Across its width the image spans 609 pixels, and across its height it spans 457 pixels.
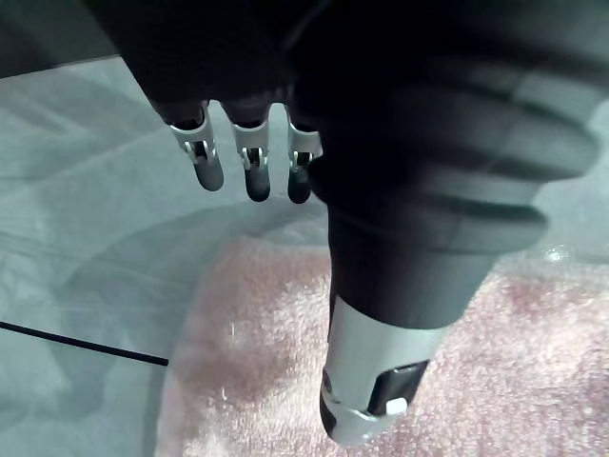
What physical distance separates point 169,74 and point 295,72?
0.04 meters

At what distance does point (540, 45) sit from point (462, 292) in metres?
0.04

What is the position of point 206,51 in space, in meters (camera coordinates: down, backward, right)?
(-0.042, -0.066, -0.024)

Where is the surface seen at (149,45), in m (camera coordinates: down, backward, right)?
(-0.044, -0.067, -0.037)

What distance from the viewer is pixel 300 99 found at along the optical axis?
0.210 ft

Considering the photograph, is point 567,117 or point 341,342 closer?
point 567,117

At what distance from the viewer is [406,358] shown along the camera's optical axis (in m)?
0.07

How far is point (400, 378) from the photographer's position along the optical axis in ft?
0.23

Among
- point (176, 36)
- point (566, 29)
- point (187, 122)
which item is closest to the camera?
point (566, 29)

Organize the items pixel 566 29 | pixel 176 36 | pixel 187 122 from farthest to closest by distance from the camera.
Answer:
pixel 187 122
pixel 176 36
pixel 566 29

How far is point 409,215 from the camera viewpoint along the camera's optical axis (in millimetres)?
51

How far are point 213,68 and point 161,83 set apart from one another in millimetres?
18

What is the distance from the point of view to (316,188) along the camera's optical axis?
6.5 centimetres

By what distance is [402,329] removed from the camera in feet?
0.20

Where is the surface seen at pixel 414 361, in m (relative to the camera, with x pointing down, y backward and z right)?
(0.029, -0.067, 0.024)

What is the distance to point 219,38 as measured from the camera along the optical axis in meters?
0.06

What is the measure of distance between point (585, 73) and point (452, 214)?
3.1 cm

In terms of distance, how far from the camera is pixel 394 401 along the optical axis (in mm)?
76

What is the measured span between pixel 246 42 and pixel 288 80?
11mm

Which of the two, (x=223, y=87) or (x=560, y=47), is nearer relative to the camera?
(x=560, y=47)

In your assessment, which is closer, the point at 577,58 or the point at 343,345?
the point at 577,58

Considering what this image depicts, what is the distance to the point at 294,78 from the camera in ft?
0.21

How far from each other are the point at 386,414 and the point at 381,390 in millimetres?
12
